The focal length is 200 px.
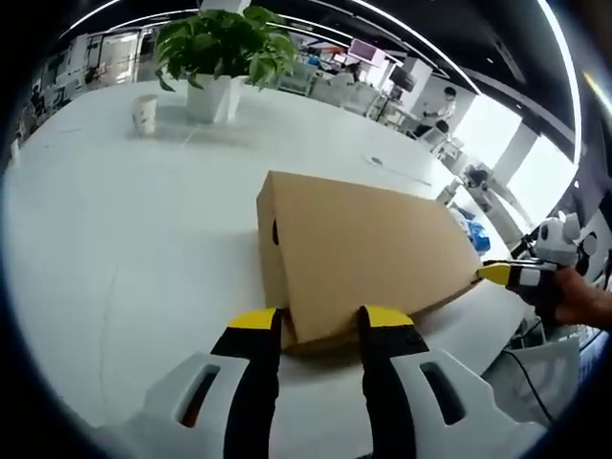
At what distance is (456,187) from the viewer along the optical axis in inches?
15.47

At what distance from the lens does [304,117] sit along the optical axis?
632mm

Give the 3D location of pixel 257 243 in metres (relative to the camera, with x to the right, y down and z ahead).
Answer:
(-0.069, 0.025, 0.240)

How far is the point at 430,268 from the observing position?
0.176 meters

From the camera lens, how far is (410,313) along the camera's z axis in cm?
13.6

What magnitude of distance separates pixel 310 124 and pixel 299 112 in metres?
0.119

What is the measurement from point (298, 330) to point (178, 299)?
138 mm

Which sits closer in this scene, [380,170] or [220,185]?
[220,185]

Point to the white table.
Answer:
[124, 229]

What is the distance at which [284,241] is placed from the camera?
140 mm

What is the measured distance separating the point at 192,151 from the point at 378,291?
37.6 cm

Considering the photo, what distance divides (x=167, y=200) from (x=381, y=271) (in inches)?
10.91

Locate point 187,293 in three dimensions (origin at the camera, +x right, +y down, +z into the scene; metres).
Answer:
(-0.127, 0.071, 0.167)

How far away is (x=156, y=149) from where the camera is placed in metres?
0.286

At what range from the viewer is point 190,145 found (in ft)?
1.070

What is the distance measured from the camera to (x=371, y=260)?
154 mm

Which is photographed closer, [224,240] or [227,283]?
[227,283]

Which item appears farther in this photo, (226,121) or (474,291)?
(226,121)
